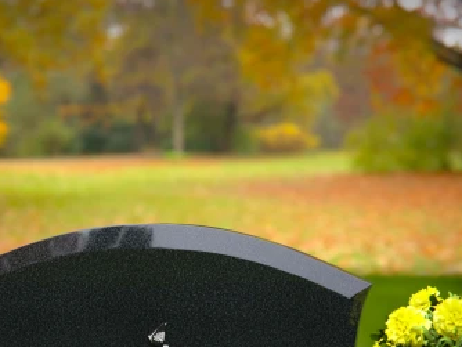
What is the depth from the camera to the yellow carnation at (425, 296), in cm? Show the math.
Edges: (409, 305), (437, 288)
Real size across the view ≈ 13.6 cm
Size in the image = √((437 − 409)² + (305 − 288)²) = 33 px
Focal length ≈ 1070 px
Depth = focal length × real size ÷ size in the image = 1070 × 13.6 ÷ 33 = 441.0 cm
